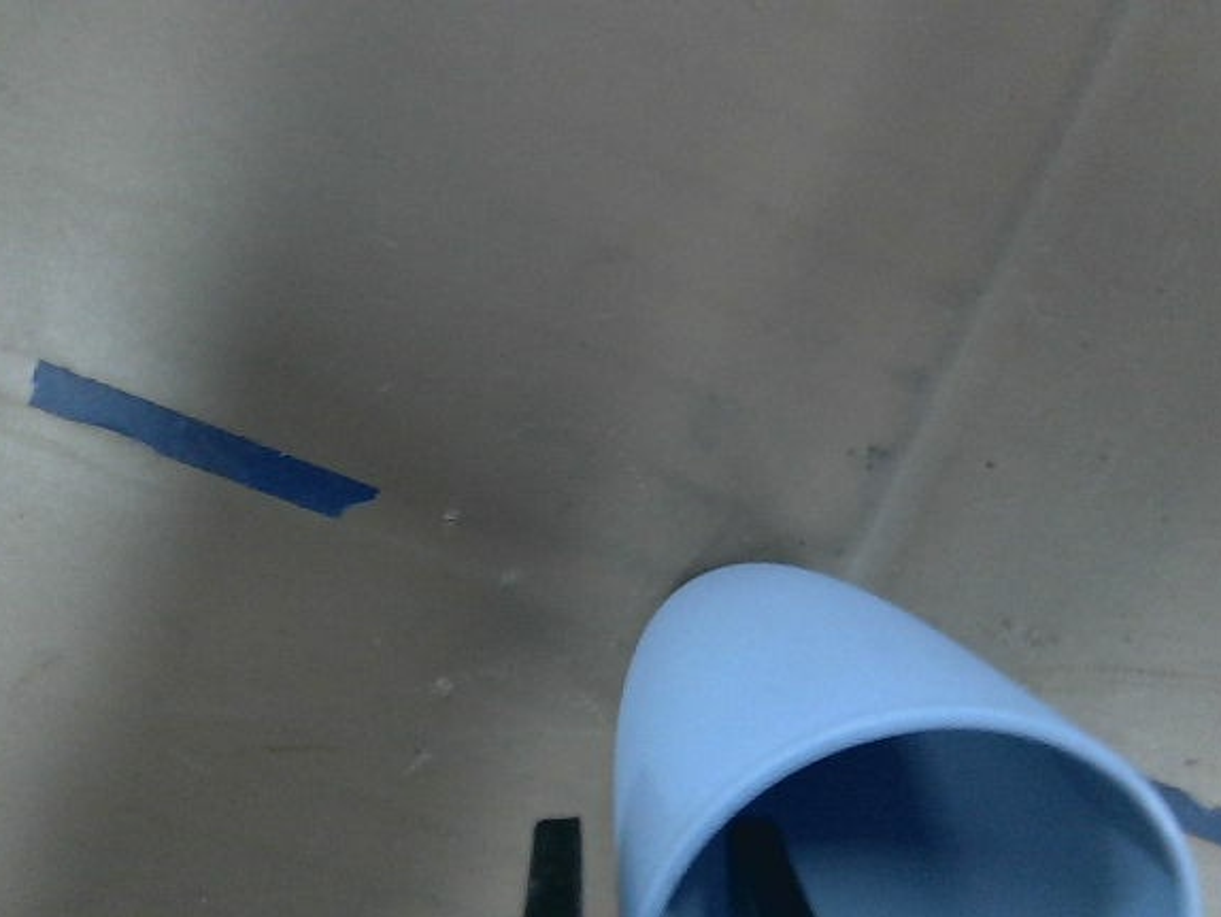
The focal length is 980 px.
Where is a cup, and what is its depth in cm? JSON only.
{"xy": [964, 835], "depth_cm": 18.5}
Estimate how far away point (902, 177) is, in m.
0.208
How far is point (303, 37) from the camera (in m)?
0.194
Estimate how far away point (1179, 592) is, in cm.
23.5
